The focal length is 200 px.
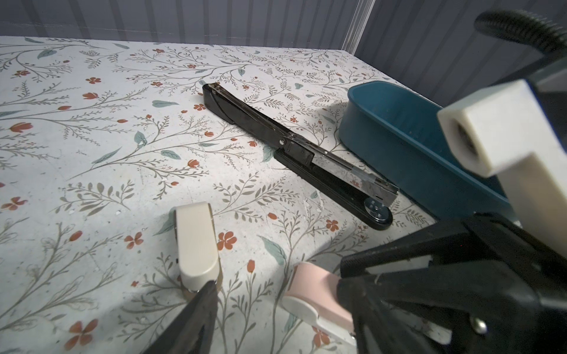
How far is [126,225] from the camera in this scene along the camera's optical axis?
15.9 centimetres

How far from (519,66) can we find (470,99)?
25.10 inches

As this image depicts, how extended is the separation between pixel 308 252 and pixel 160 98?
27.6 cm

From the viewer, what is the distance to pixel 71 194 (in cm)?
16.5

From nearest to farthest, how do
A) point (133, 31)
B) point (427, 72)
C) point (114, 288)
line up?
point (114, 288) → point (133, 31) → point (427, 72)

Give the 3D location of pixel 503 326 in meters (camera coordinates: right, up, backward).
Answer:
(0.088, -0.056, -0.079)

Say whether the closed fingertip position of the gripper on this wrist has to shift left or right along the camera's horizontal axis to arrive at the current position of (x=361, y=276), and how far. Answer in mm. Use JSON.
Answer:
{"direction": "right", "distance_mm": 47}

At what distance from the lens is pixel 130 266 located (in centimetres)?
14.2

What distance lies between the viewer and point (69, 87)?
25.2cm

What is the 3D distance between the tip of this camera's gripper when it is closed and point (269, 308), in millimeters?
64

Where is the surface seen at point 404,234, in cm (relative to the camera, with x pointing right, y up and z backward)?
(13.3, -5.9, -21.9)

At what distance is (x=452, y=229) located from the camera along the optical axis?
12.2cm

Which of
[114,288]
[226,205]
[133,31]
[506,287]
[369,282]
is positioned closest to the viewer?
[506,287]

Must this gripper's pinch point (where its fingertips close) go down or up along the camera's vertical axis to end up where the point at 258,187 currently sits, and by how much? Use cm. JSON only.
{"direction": "up", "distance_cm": 4.0}

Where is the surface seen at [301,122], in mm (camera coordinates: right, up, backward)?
(29, 84, -326)

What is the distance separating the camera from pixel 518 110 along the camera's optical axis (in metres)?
0.07

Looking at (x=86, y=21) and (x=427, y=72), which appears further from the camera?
(x=427, y=72)

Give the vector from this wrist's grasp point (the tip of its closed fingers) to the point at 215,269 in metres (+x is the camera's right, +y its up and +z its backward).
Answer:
(-0.040, 0.000, -0.023)

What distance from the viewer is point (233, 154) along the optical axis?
240 mm

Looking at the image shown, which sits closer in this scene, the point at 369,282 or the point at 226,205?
the point at 369,282

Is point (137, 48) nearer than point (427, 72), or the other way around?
point (137, 48)

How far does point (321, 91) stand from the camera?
16.89 inches

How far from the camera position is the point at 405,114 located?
0.36m

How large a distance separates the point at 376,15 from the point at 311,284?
0.85 metres

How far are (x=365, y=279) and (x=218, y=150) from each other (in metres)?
0.20

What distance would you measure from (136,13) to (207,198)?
438 mm

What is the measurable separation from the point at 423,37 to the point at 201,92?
2.184 feet
